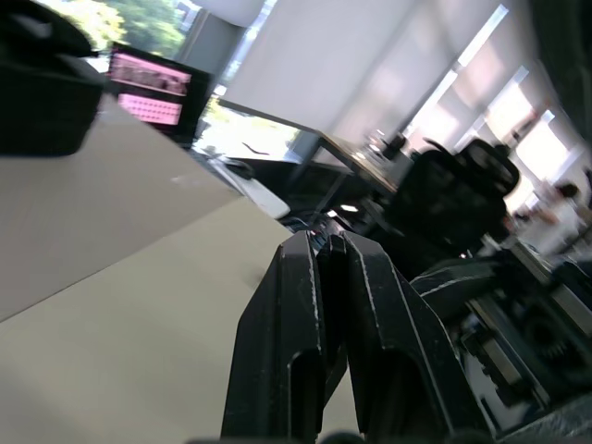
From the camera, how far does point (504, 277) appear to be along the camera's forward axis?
0.145m

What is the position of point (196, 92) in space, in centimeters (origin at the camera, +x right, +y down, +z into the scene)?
(-28.7, -37.1, 106.6)

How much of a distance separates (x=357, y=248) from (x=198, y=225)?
1.282 ft

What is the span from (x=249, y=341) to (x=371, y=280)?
26mm

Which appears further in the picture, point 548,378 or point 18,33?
point 18,33

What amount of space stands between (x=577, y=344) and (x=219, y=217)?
16.61 inches

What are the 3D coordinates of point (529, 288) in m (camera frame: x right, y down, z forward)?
(0.090, 0.026, 0.138)

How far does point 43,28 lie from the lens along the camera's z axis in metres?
0.327

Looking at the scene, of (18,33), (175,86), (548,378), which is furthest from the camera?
(175,86)

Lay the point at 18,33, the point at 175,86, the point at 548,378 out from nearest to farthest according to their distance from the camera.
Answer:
the point at 548,378 < the point at 18,33 < the point at 175,86

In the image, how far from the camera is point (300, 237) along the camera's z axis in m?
0.086

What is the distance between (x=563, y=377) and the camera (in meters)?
0.123

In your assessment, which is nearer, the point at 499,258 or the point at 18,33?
the point at 499,258

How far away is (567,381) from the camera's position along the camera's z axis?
12.2 centimetres

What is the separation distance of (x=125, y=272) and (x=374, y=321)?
30.4 cm

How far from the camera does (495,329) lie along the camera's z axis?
0.458 ft

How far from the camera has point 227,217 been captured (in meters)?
0.507

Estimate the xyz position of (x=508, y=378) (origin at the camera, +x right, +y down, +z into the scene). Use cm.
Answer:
(7.8, 5.8, 13.2)

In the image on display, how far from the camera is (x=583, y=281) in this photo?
0.130 m

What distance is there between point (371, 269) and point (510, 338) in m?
0.097

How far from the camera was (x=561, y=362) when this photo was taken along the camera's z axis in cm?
12.6

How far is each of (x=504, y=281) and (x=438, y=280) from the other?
3.5 centimetres
